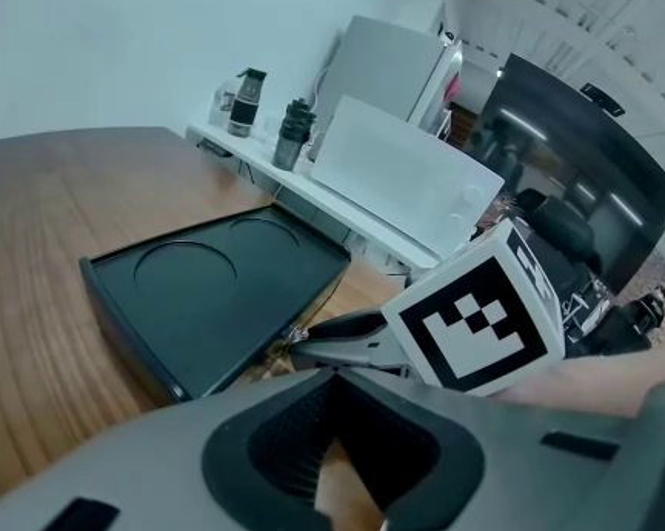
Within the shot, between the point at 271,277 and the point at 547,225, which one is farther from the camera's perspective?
the point at 547,225

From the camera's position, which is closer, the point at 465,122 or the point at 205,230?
the point at 205,230

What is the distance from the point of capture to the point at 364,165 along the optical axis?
561 millimetres

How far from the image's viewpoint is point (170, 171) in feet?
1.37

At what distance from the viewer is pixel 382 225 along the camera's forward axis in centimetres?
59.9

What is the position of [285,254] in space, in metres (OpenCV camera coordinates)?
(-0.050, -0.011, 0.247)

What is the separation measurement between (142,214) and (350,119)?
0.50m

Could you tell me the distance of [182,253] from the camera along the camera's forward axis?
0.18m

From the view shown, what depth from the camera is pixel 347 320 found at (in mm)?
211

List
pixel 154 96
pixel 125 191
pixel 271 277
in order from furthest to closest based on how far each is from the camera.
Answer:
pixel 154 96 > pixel 125 191 > pixel 271 277

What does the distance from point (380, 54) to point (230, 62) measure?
0.66 meters

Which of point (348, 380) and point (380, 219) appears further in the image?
point (380, 219)

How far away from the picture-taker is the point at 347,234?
1179mm

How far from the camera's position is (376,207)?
0.59m

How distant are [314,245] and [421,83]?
3.309ft

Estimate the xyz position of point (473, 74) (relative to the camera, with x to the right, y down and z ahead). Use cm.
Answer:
(218.9, -291.9, 262.3)

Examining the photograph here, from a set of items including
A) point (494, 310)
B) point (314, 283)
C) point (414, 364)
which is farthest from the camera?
point (314, 283)

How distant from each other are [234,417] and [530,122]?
1409 millimetres

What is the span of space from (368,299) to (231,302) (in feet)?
0.81

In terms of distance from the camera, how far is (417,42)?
0.73 m

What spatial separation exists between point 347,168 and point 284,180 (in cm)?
17.2

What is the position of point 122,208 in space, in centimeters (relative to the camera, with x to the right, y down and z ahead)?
(-32.1, -8.3, 27.8)

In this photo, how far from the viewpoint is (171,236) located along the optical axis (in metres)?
0.19
